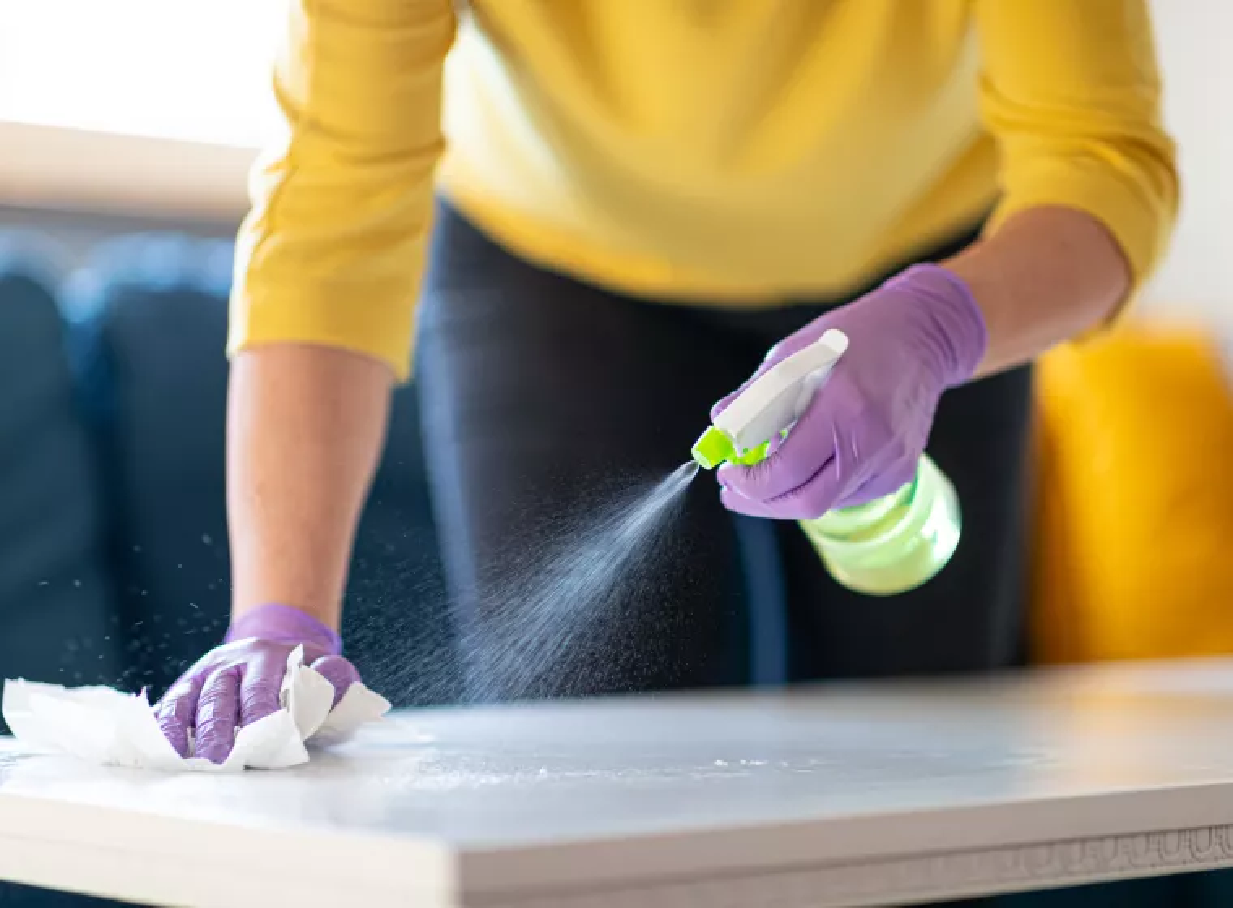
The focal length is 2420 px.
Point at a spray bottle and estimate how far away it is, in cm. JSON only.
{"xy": [859, 531], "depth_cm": 135.4}
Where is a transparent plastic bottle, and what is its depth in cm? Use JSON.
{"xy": [891, 535], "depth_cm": 134.3}
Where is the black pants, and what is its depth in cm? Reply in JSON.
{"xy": [641, 420], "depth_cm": 155.3}
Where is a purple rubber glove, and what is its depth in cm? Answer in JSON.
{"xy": [865, 398], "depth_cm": 120.0}
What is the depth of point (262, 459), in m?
1.299
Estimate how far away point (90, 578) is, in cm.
203.7
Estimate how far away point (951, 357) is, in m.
1.280
